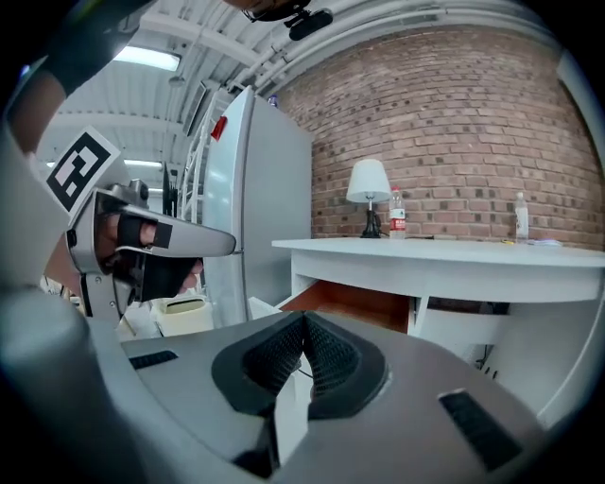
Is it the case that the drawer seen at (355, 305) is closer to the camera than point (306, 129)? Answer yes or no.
yes

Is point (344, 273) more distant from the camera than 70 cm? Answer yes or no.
no

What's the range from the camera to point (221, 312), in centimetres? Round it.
69 cm

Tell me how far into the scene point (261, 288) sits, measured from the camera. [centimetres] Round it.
65 cm

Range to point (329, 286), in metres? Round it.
0.48 m

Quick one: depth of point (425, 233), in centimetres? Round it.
57 cm

